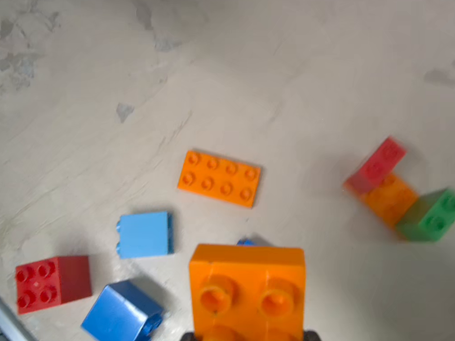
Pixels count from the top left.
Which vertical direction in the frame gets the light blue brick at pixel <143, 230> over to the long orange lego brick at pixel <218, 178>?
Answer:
up
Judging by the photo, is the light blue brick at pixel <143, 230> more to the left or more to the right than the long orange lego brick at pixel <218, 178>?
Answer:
left
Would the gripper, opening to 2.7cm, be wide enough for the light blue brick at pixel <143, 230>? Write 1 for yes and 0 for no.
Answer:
0
